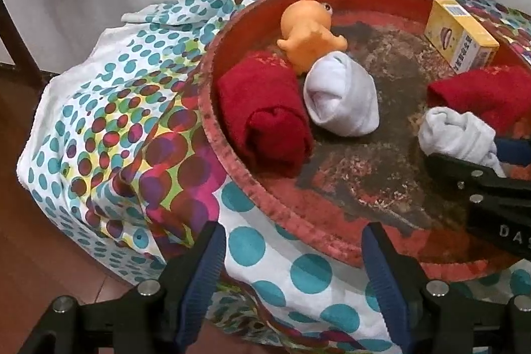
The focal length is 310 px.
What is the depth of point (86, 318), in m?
0.062
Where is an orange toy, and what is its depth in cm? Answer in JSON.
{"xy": [307, 41], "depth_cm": 23.5}
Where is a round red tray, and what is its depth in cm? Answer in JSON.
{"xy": [354, 182], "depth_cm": 20.7}
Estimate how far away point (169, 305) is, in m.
0.069
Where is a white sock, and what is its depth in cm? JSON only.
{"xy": [341, 100], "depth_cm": 20.3}
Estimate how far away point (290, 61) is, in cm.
25.0
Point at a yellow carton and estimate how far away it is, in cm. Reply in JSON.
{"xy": [455, 34], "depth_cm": 27.0}
